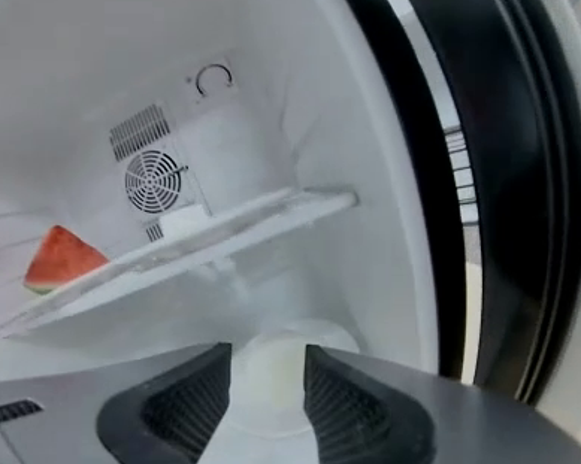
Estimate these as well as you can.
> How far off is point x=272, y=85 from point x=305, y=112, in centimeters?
7.2 centimeters
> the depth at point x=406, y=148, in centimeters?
8.0 centimeters
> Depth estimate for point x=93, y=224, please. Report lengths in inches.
10.4 inches
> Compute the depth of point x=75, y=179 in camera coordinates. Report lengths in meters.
0.249 meters
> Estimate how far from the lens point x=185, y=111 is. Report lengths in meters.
0.252 meters
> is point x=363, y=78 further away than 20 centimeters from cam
no
